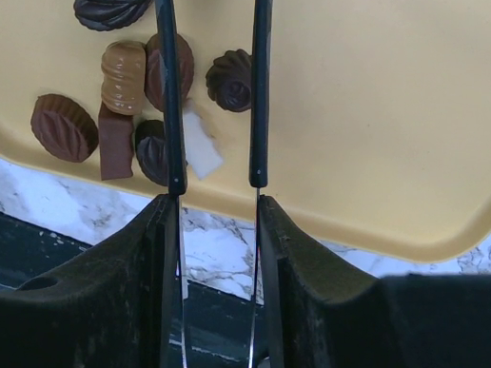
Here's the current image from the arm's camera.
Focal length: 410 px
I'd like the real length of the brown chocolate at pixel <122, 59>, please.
3.2 centimeters
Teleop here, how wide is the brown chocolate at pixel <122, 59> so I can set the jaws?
1.7 centimeters
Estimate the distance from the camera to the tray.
20.1 centimeters
